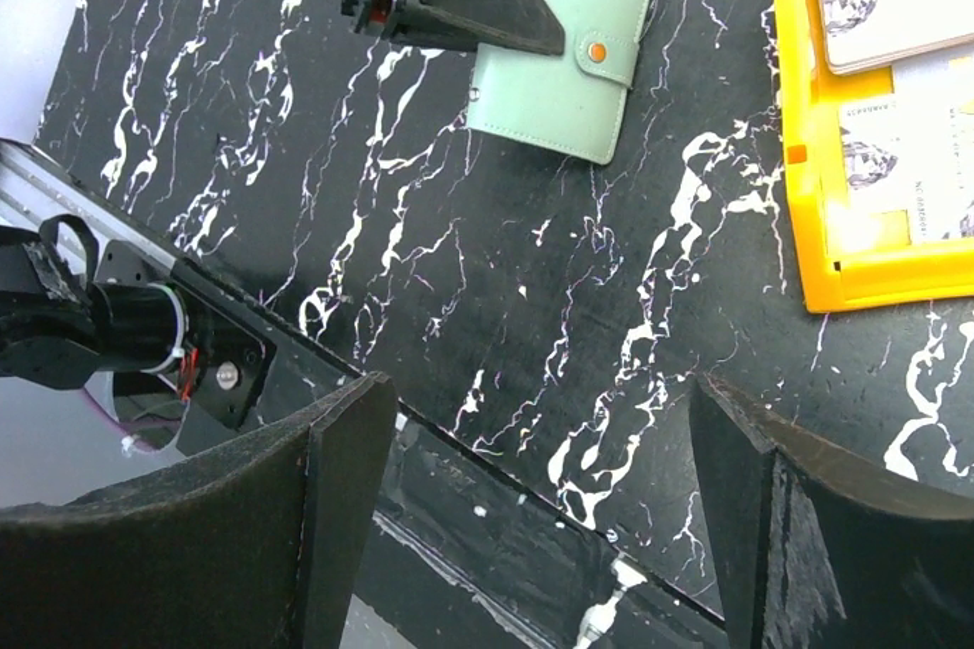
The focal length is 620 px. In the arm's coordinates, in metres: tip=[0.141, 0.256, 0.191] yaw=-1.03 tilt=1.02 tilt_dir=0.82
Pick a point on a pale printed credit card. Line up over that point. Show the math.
Pale printed credit card: pixel (969, 95)
Spot straight below the gripper: (698, 376)
Offset right in the picture ≈ 0.124 m
Offset up in the picture ≈ 0.121 m
Picture right, in the arm's axes = (cos(yaw), sin(yaw)) = (cos(-1.03), sin(-1.03)) = (0.515, -0.857)
Picture up, in the arm's axes = (-sin(yaw), cos(yaw)) = (0.857, 0.515)
Move = offset right · picture right + offset up · picture up = 0.124 · (0.515, -0.857) + 0.121 · (0.857, 0.515) = (0.168, -0.044) m
Goal = tip + move = (0.141, 0.256) + (0.168, -0.044) = (0.309, 0.212) m
Distance to move = √(0.168² + (-0.044)²) = 0.174 m
Already lined up (within 0.02 m)? 0.174 ≥ 0.02, so no
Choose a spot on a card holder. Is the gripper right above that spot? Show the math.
Card holder: pixel (546, 99)
Spot straight below the gripper: (698, 376)
Offset right in the picture ≈ -0.062 m
Offset up in the picture ≈ 0.139 m
Picture right, in the arm's axes = (cos(yaw), sin(yaw)) = (cos(-1.03), sin(-1.03)) = (0.515, -0.857)
Picture up, in the arm's axes = (-sin(yaw), cos(yaw)) = (0.857, 0.515)
Move = offset right · picture right + offset up · picture up = -0.062 · (0.515, -0.857) + 0.139 · (0.857, 0.515) = (0.087, 0.125) m
Goal = tip + move = (0.141, 0.256) + (0.087, 0.125) = (0.228, 0.381) m
Distance to move = √(0.087² + 0.125²) = 0.152 m
Lined up (within 0.02 m)? 0.152 ≥ 0.02, so no
